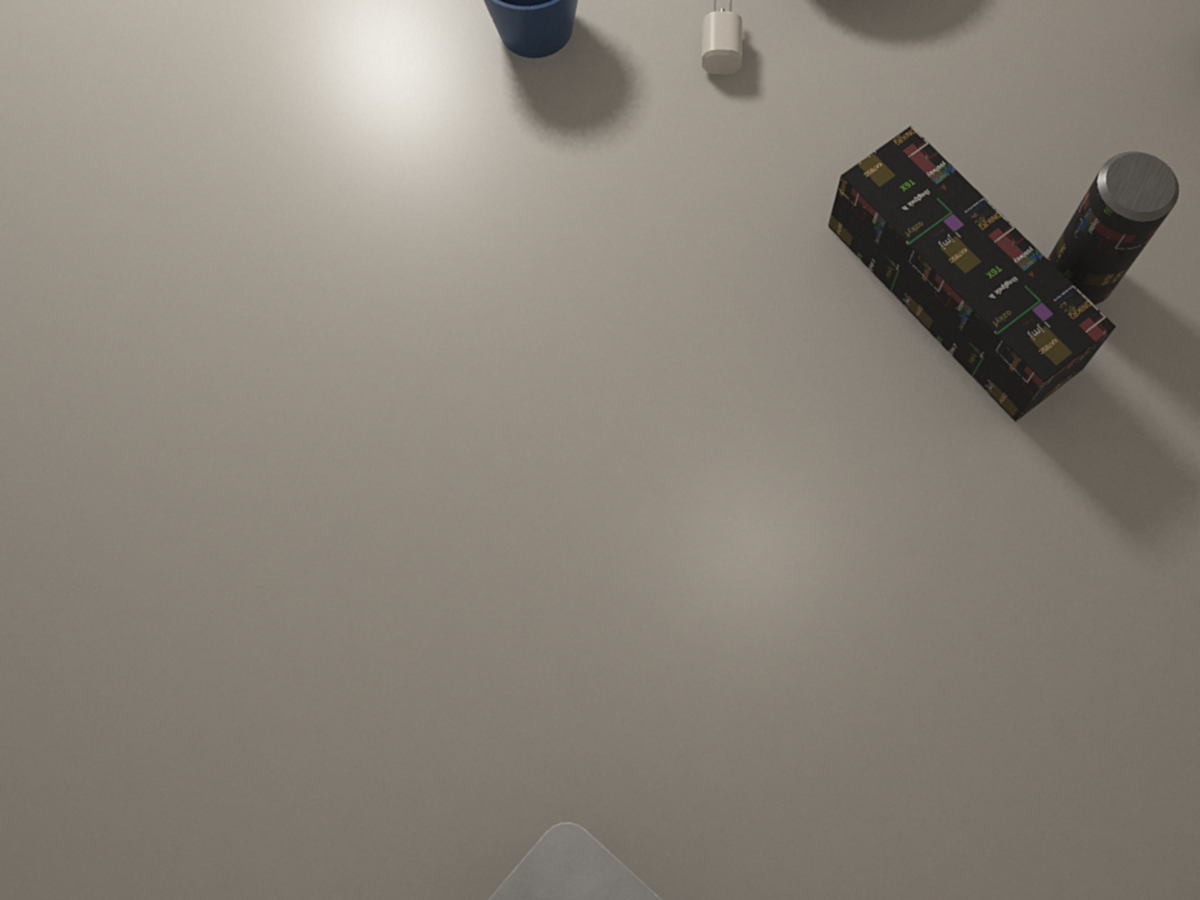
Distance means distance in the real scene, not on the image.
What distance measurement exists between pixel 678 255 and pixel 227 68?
0.412 metres

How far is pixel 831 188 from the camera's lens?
40.14 inches

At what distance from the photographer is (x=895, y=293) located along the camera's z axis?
3.217 feet

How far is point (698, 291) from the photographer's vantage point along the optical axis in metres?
0.992

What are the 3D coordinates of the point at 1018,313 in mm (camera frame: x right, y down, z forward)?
(288, -94, 895)

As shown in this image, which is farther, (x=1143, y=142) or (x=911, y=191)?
(x=1143, y=142)

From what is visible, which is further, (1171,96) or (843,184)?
(1171,96)

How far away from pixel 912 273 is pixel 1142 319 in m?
0.185

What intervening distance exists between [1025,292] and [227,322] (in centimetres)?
58.8

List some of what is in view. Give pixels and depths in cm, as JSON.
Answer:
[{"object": "box", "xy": [966, 273], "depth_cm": 90.7}, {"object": "can", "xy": [1115, 222], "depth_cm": 86.5}]

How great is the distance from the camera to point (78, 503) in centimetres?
95.0

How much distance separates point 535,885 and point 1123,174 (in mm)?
590

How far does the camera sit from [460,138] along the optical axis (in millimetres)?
1047

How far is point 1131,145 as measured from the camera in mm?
1023

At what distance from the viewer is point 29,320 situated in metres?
1.004

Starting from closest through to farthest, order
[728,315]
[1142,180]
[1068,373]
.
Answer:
1. [1142,180]
2. [1068,373]
3. [728,315]

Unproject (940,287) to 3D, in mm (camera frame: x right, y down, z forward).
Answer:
(240, -114, 917)

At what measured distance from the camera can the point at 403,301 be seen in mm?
998
